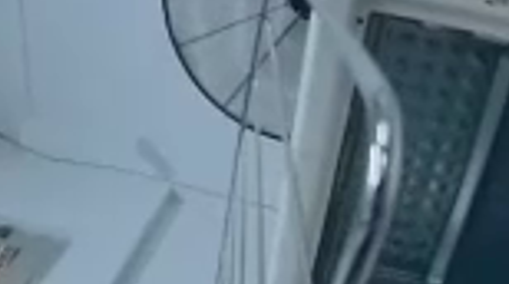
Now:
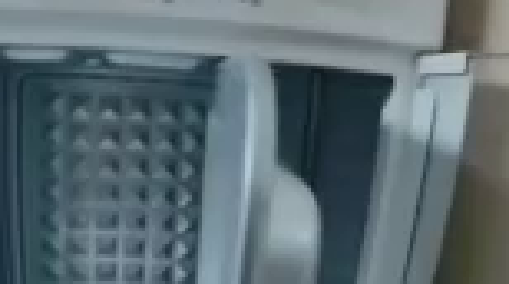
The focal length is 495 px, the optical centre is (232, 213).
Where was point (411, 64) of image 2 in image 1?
out of view
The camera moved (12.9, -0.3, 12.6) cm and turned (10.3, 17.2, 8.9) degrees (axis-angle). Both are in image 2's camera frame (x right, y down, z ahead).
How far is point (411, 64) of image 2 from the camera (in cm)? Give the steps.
In image 1: out of view, so can't triangulate
Depth ≈ 16.8 cm
